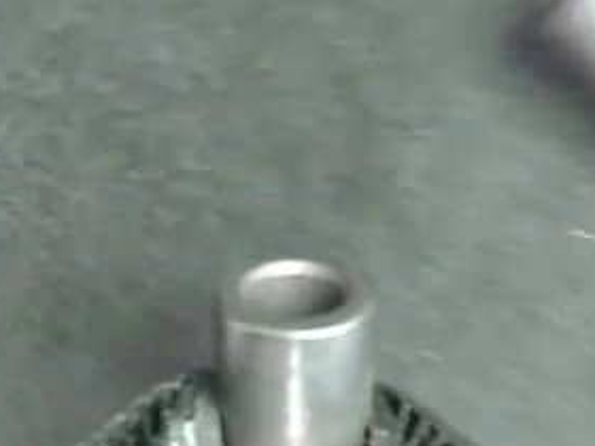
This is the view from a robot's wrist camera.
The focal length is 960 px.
From the camera's point of view, is the point at (x=398, y=88) more than 22 centimetres away? No.
Is the point at (x=477, y=355) in front of the sleeve located at (x=294, y=368), as seen from the camera? No.
what depth is the point at (x=385, y=103) at
(Unit: cm) A rough figure will do. Tell me briefly. It's 15 centimetres away.
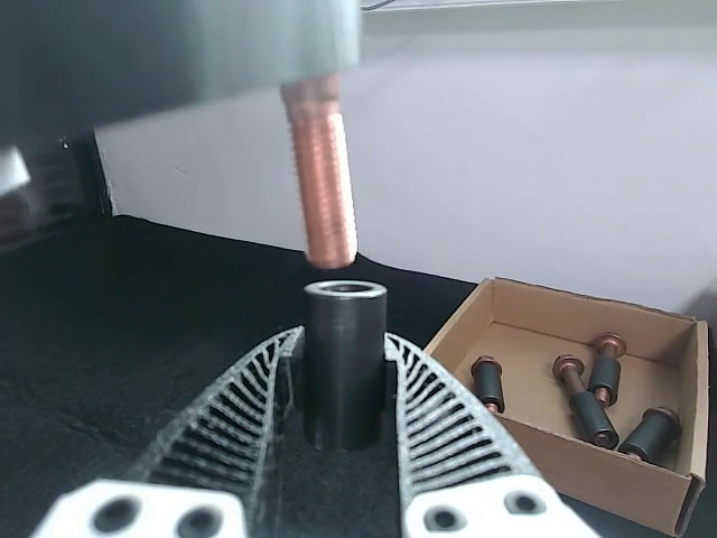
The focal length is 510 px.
From the camera's point of view, is the sleeve located at (x=345, y=363) more than 5 centimetres away? Yes.
Is the point at (x=192, y=378) in front of the point at (x=130, y=497), as seen from the camera? No.
what depth is the point at (x=128, y=230) at
(Unit: cm) A rough figure will do. Tell me briefly. It's 69 centimetres away.
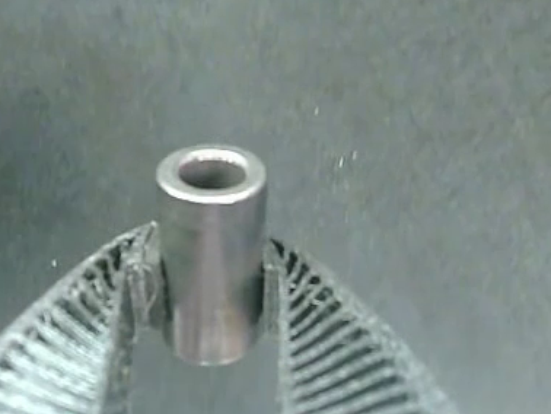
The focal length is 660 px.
From the camera's point of view, is the sleeve located at (x=213, y=198) more than 7.6 centimetres away? Yes.
Is the point at (x=67, y=220) in front of the point at (x=257, y=198), as seen from the camera? No.
what depth is the point at (x=526, y=376) at
(Unit: cm) A rough figure will do. Tell me briefly. It's 24 centimetres away.
